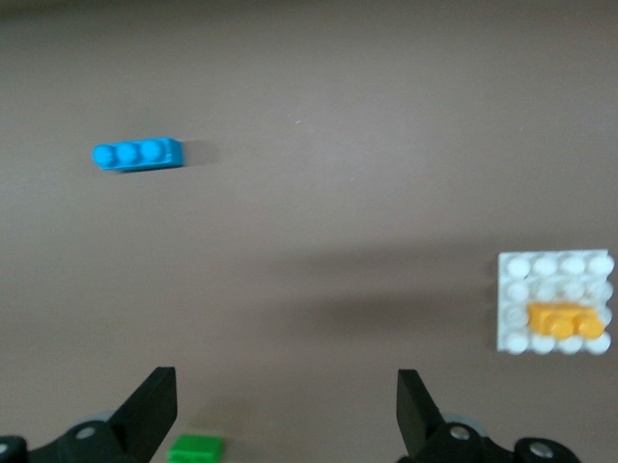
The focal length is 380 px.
**Camera-to-pixel <594, 97> range, in cm?**
44 centimetres.

**Does pixel <27, 149> sit beyond the 90 centimetres mark from the camera? Answer yes or no.**
no

**How far back from the lens is pixel <187, 62>, in cm?**
Approximately 48 centimetres.

**Along the viewing direction, how far away is pixel <519, 159>, in cm?**
Depth: 46 centimetres.

**Need depth of pixel <317, 22> from the camera. Answer in cm.**
46 centimetres from the camera.

**Need depth of pixel <143, 66> from the camera. Answer in cm.**
About 49 centimetres.

